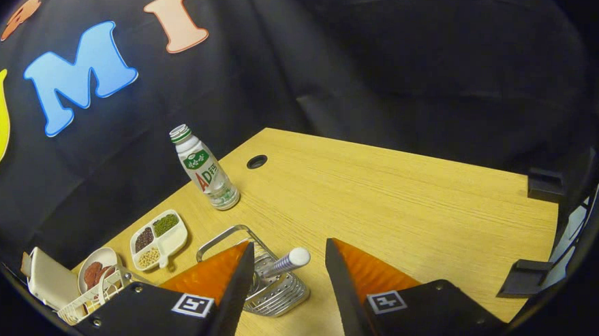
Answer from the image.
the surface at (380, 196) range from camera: 344 millimetres
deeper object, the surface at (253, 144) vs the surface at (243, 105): the surface at (243, 105)
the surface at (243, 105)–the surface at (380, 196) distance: 662 millimetres
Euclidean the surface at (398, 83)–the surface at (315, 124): 404 millimetres
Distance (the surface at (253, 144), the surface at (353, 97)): 393 millimetres
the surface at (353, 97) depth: 736 millimetres
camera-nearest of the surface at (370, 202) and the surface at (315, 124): the surface at (370, 202)
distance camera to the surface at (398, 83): 590 millimetres
